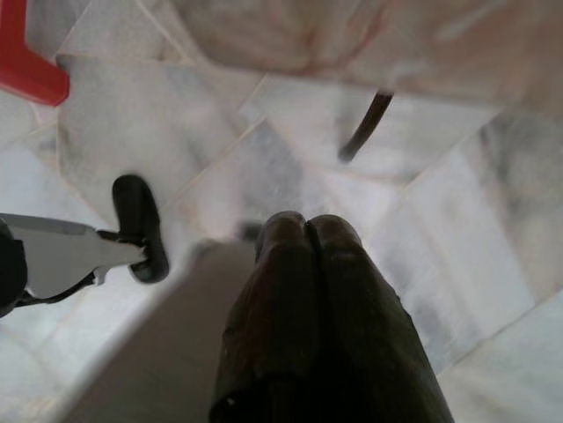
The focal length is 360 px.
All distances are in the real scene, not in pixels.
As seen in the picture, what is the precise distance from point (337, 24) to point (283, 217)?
7.18 inches

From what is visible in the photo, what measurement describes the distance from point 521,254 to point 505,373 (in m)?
0.218

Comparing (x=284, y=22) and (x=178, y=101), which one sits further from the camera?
(x=178, y=101)

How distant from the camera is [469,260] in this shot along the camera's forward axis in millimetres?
626

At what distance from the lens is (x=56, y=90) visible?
23.56 inches

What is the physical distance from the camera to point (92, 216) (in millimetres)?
635

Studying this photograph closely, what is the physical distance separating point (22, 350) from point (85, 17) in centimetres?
61.2

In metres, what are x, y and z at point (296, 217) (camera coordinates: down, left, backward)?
(0.002, -0.005, -0.099)

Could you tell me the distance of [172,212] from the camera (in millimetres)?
630

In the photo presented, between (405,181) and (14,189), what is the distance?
2.227 ft

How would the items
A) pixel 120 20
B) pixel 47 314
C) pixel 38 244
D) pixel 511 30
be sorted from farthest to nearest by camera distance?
pixel 47 314
pixel 120 20
pixel 38 244
pixel 511 30

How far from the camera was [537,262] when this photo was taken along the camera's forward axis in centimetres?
62.1

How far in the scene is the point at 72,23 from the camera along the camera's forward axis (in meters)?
0.587

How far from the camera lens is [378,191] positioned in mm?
619

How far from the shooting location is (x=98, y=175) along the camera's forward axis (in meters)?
0.623

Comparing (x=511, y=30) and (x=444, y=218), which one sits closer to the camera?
(x=511, y=30)

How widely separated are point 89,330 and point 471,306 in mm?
699

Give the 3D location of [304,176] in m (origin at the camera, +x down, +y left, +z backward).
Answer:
(-0.055, -0.047, -0.619)

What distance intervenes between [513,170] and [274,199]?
0.409m

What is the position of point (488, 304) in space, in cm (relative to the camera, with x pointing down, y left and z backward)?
(17.0, -37.6, -63.2)

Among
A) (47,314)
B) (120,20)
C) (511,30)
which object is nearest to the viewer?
(511,30)

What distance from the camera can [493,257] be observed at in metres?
0.624

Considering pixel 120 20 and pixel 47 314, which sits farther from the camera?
pixel 47 314
